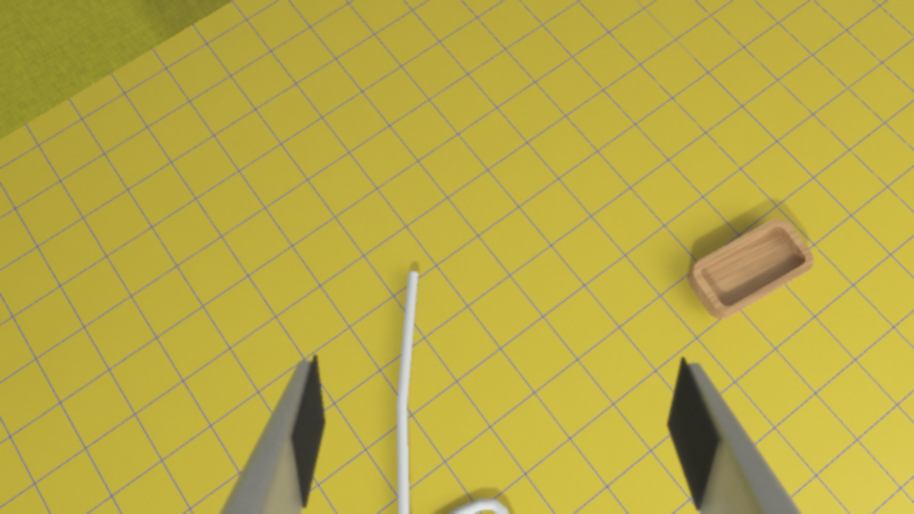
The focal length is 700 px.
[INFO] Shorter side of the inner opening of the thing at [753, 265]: 1.1 inches
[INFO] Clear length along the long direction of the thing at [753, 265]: 2.4 inches
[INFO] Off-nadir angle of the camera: 18 degrees
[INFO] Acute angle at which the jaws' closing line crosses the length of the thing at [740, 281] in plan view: 29 degrees
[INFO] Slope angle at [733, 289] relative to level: 0 degrees
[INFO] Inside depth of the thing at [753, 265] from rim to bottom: 0.3 inches
